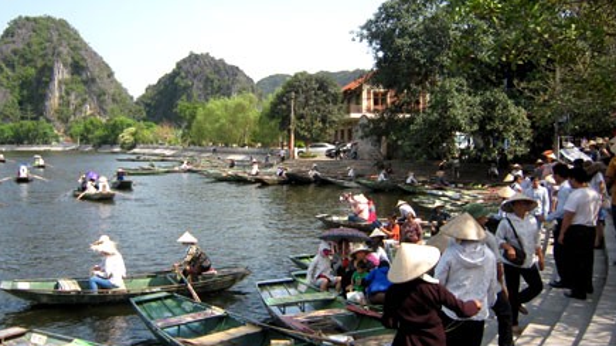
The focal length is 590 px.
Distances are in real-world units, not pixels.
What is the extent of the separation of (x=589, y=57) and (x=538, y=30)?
12.6ft

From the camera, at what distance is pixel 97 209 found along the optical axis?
2956cm

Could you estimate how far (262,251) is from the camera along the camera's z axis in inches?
772

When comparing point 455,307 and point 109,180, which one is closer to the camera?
point 455,307

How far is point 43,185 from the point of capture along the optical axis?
4293 centimetres

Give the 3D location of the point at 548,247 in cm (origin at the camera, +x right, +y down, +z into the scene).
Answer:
(534, 165, 1336)

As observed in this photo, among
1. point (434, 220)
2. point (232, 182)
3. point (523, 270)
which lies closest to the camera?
point (523, 270)

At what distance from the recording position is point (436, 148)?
110ft

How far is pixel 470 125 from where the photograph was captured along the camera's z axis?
102ft

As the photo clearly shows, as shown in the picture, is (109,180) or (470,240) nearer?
(470,240)

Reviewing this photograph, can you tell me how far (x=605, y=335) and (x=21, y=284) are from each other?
11.2 meters

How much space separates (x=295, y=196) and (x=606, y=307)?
28.1 meters

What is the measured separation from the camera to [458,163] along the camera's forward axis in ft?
117

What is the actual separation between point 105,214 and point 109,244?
1650cm

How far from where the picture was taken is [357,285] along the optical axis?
407 inches

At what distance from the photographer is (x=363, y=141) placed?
48280 mm

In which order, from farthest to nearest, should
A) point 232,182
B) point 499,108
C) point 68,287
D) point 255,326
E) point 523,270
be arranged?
1. point 232,182
2. point 499,108
3. point 68,287
4. point 255,326
5. point 523,270

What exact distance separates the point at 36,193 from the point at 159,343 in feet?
98.7

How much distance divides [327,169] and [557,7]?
37023 mm

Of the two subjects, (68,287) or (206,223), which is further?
(206,223)

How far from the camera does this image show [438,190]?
29974 millimetres

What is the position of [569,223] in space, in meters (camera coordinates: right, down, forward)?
(3.27, 0.63, 7.53)

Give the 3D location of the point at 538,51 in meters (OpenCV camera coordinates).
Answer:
(3.61, -1.90, 9.40)
